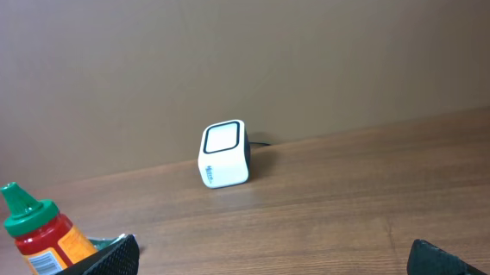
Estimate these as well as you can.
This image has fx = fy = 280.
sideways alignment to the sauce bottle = left 218 mm
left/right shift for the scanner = left 89 mm
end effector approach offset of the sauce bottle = 127 mm
